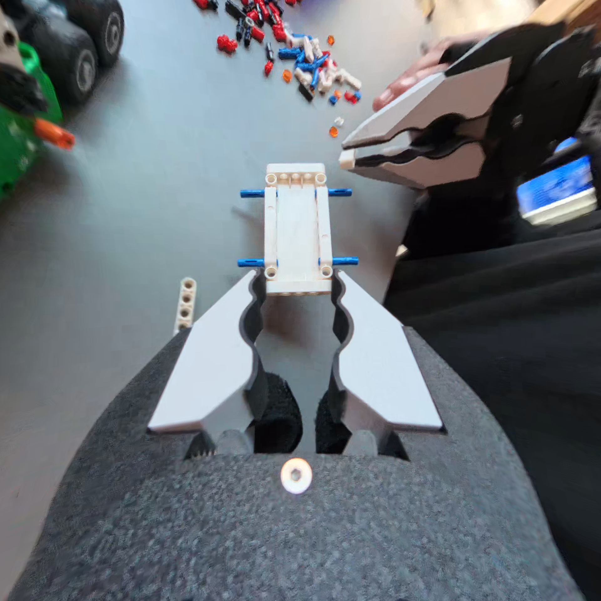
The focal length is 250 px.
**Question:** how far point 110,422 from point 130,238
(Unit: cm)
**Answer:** 11

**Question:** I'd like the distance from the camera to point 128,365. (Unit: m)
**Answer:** 0.12

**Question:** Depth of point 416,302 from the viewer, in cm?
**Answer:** 25

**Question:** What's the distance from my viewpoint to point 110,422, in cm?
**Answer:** 6

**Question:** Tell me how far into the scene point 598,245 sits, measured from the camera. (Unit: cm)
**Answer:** 21

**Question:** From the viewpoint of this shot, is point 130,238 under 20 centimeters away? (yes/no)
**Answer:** Yes.

